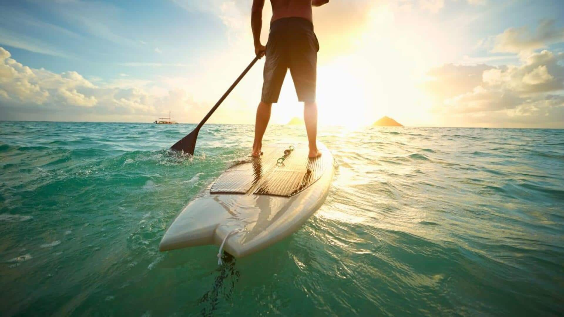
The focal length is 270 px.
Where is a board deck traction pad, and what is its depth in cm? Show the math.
Pixel: (270, 173)
Opposite edges: (212, 185), (324, 165)
Size in the image = √((324 − 212)² + (185 − 165)²) = 114 px
True size ≈ 71.9 cm
Depth = focal length × true size / size in the image = 270 × 71.9 / 114 = 170.3 cm
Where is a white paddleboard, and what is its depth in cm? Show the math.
Pixel: (255, 201)
Opposite edges: (159, 249), (333, 164)
Size in the image = √((333 − 159)² + (249 − 164)²) = 194 px
True size ≈ 90.7 cm
Depth = focal length × true size / size in the image = 270 × 90.7 / 194 = 126.2 cm
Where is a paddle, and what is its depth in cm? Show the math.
Pixel: (193, 135)
Opposite edges: (180, 149), (258, 56)
Size in the image = √((258 − 180)² + (149 − 56)²) = 121 px
True size ≈ 134.1 cm
Depth = focal length × true size / size in the image = 270 × 134.1 / 121 = 299.2 cm
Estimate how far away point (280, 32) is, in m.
2.02
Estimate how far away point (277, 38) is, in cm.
204.4
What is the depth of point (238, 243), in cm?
96.8
